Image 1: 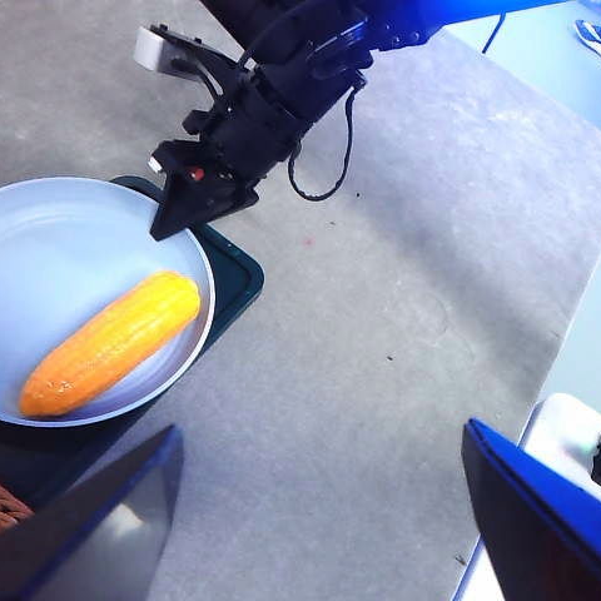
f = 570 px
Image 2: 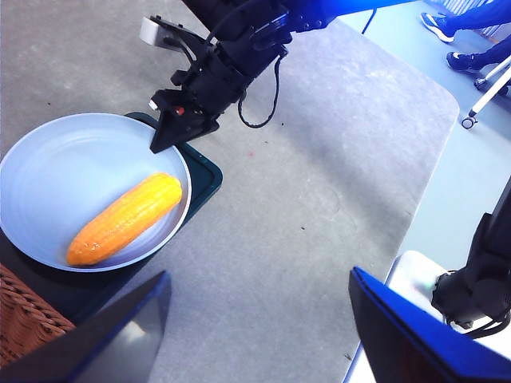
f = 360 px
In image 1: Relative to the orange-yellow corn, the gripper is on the right.
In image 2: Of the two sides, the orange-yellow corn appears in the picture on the left.
